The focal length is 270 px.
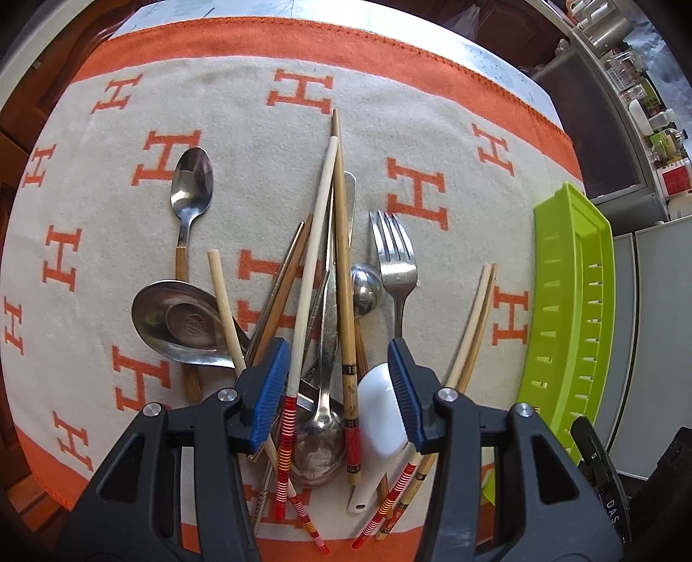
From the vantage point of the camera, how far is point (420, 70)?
18.9 centimetres

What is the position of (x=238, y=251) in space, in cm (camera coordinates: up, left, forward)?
(1.1, 5.6, 14.1)

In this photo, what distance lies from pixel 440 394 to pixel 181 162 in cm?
17.4

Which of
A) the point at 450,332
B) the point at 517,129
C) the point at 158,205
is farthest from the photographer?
the point at 517,129

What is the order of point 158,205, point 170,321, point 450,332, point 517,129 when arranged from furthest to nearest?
point 517,129 > point 450,332 > point 158,205 > point 170,321

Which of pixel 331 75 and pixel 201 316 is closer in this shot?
pixel 201 316

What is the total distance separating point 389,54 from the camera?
0.608 ft

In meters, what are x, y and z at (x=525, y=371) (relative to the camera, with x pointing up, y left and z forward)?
(-0.083, -0.156, 0.170)

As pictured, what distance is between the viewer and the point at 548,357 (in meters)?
0.149

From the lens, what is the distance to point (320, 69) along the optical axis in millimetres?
167

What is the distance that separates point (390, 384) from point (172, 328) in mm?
118

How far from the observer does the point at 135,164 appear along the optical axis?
0.131 meters

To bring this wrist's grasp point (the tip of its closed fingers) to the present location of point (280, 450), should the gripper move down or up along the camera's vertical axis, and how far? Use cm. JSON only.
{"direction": "down", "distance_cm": 6.0}

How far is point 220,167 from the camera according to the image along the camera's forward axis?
0.144 metres

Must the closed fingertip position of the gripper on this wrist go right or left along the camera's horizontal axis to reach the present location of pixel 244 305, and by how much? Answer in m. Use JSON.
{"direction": "left", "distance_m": 0.052}

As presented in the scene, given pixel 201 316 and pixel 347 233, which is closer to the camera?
pixel 201 316

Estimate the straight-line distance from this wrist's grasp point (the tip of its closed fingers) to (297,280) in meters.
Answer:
0.040

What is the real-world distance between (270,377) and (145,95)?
0.229 meters

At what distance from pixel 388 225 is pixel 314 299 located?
0.062 m

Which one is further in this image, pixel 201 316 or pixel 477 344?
pixel 477 344

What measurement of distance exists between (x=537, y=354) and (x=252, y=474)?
226mm

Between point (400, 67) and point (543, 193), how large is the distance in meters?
0.187

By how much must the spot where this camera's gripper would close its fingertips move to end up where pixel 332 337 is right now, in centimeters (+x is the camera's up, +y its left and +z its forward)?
(-0.1, 0.3, 1.1)

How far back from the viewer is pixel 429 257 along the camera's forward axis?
0.539ft

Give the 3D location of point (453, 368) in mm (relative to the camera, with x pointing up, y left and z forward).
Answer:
(-66, -77, 159)

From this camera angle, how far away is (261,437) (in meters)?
0.069

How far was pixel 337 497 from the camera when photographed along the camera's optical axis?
132 millimetres
